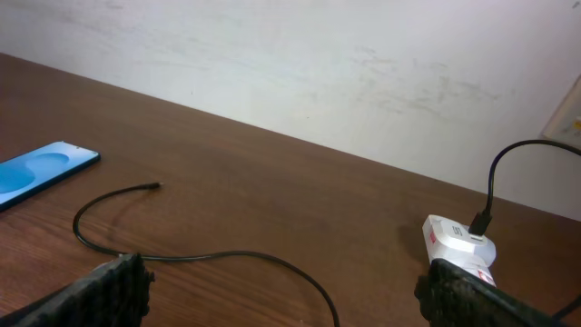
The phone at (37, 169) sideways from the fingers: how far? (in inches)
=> 12.5 in left
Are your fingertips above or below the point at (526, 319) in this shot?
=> above
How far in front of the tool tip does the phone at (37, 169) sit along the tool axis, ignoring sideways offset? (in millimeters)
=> ~256 mm
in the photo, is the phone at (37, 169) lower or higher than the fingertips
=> higher
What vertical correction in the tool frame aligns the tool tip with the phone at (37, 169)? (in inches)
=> 3.5 in down
